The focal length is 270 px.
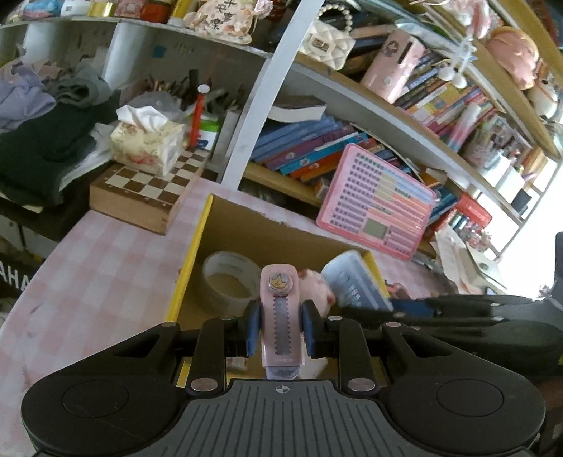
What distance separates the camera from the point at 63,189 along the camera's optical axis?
31.7cm

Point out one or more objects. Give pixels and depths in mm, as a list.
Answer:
- pink keypad toy (376, 206): 638 mm
- tape roll (225, 278): 369 mm
- tissue pack (147, 142): 377 mm
- yellow cardboard box (190, 260): 219 mm
- chessboard box (139, 192): 367 mm
- pink utility knife (281, 317): 134 mm

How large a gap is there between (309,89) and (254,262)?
587 mm

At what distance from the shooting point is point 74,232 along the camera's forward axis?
305mm

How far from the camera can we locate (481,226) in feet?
2.56

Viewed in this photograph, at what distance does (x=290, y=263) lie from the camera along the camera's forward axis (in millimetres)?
372

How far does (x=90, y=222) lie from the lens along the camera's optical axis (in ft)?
1.09

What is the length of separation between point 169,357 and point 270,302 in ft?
0.24

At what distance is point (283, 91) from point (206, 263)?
612mm

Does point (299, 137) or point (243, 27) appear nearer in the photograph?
point (243, 27)

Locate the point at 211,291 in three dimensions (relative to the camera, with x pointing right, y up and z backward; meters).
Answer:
(-0.081, -0.072, -0.296)

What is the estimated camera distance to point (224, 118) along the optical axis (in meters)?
0.61

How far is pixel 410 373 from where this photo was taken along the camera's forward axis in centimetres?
5.9

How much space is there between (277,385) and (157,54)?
91.5 cm

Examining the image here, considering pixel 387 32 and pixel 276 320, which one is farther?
pixel 387 32

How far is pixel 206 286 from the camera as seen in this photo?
0.30 meters

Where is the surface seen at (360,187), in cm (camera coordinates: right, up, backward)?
(18.9, 9.9, -62.0)

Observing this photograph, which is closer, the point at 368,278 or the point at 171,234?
the point at 368,278
